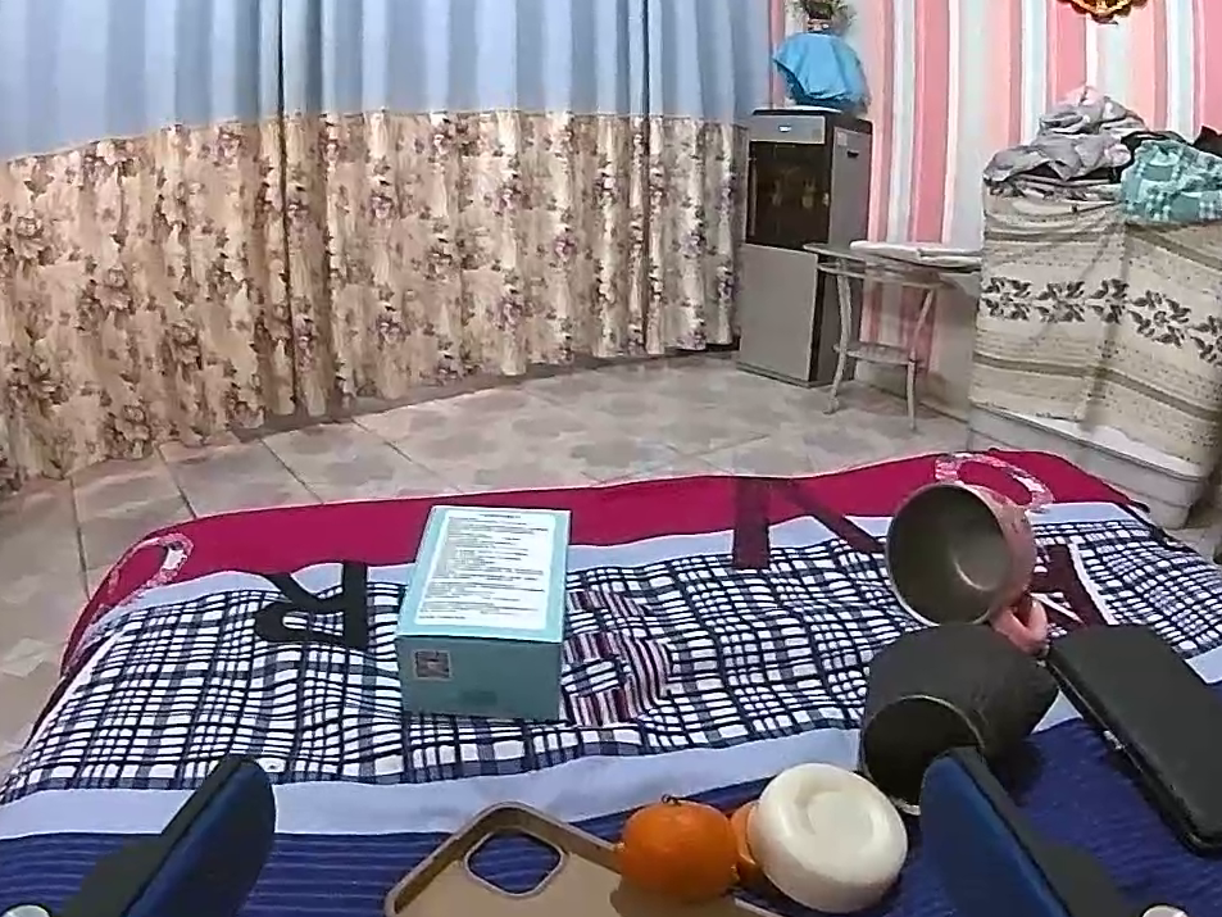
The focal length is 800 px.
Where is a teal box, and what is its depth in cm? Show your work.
Pixel: (481, 611)
Edge pixels: (401, 609), (563, 617)
Apparent size = sqrt((563 - 401)^2 + (617 - 609)^2) = 162 px
True size ≈ 7.0 cm
Distance = focal length * true size / apparent size = 800 * 7.0 / 162 = 34.6 cm
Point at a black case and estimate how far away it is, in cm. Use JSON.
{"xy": [1202, 762], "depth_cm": 27.0}
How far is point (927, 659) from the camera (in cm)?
28.9
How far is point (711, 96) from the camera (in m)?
2.651
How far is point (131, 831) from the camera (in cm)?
25.7
